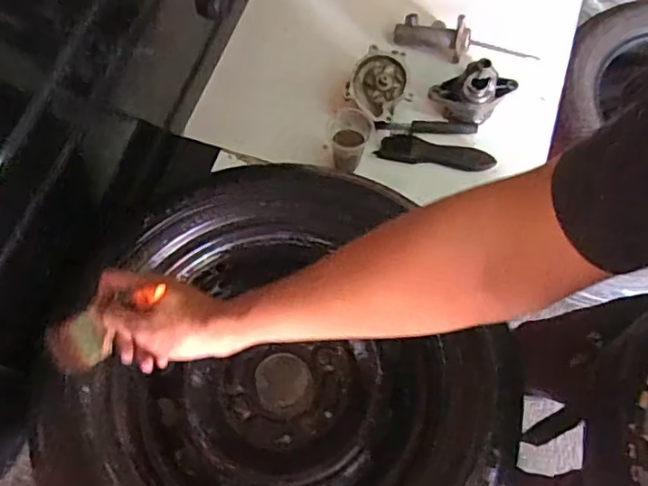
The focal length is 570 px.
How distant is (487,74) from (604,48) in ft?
1.747

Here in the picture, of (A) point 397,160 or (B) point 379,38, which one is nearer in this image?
(A) point 397,160

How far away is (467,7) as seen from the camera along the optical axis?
100.7cm

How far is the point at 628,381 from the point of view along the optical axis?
0.529m

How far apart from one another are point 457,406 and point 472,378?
0.033m

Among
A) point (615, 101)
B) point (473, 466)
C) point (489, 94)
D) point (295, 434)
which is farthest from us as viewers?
point (615, 101)

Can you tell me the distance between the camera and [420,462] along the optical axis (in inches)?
23.54

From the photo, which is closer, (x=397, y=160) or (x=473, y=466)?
(x=473, y=466)

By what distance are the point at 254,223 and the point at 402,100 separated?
37.7cm

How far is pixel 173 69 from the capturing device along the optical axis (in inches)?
37.17

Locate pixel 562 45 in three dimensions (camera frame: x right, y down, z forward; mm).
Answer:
(391, -322, 945)

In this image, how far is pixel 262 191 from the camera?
0.697 m

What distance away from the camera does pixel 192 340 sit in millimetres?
515

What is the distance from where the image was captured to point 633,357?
0.542 m

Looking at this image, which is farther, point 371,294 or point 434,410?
point 434,410

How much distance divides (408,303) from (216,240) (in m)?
0.335

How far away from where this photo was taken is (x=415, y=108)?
0.938m

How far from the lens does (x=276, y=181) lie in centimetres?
70.2

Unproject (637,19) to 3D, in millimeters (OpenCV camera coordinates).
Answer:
(672, -477, 1234)

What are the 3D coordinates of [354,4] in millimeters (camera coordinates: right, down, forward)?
(55, -416, 1024)

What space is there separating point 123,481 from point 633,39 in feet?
4.207

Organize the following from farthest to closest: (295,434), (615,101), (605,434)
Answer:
(615,101), (295,434), (605,434)

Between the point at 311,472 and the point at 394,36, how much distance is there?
71.6 cm
